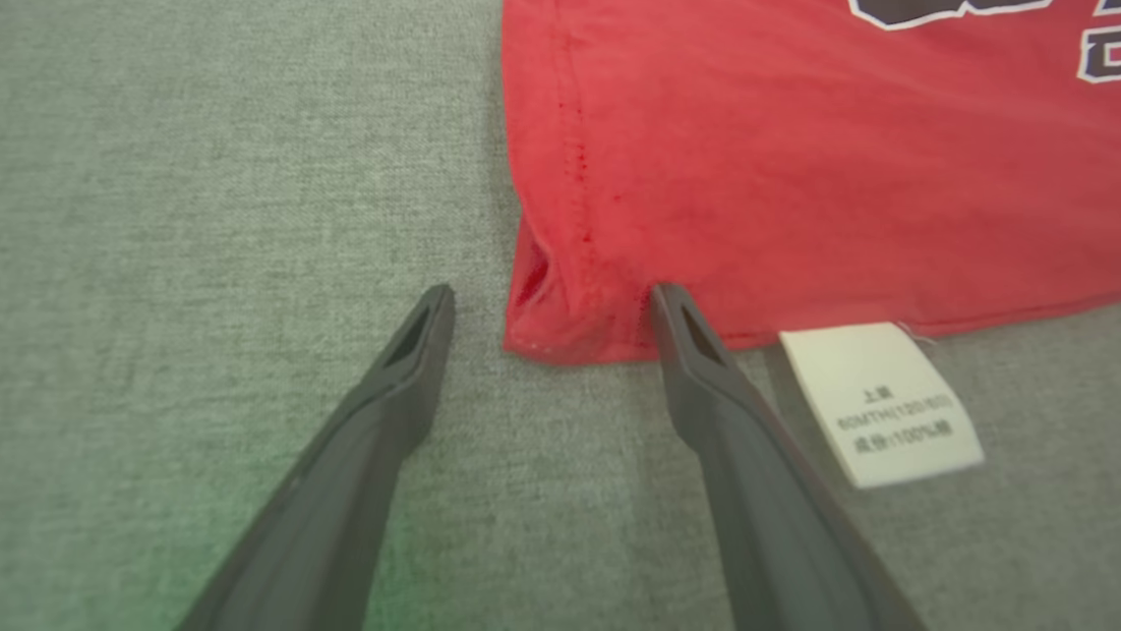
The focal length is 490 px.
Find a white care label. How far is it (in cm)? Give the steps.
Position in the image: (878, 401)
Opposite edges: (846, 326), (923, 478)
Size in pixels = sqrt((923 - 846)^2 + (478 - 326)^2) = 170 px
Real size ≈ 3.3 cm
Depth = focal length * real size / size in pixels = 490 * 3.3 / 170 = 9.5 cm
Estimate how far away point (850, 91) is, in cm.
14.4
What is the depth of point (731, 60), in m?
0.143
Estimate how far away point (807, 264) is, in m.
0.115
